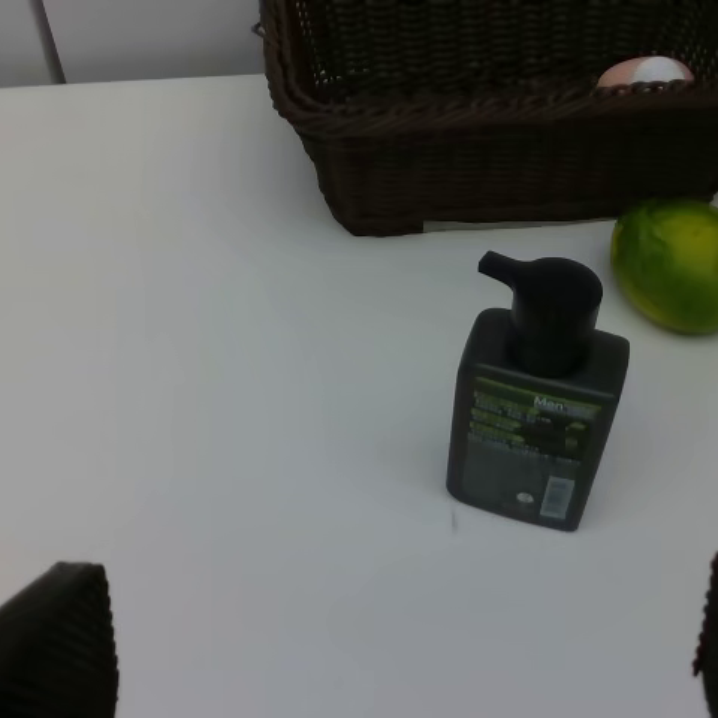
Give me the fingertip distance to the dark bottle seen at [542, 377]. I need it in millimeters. 232
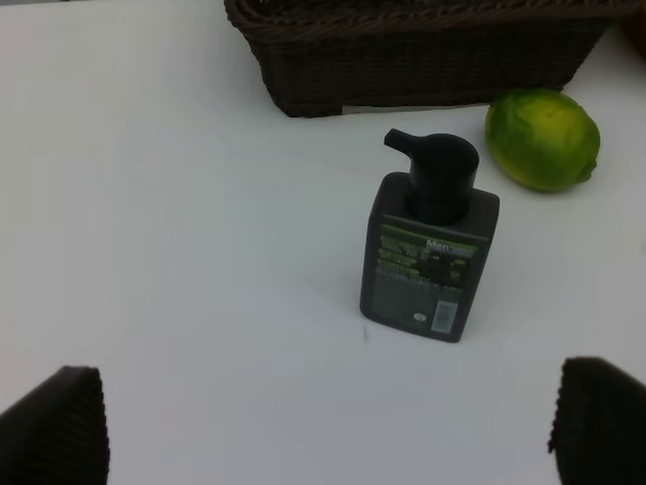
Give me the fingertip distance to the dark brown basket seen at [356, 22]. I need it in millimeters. 369
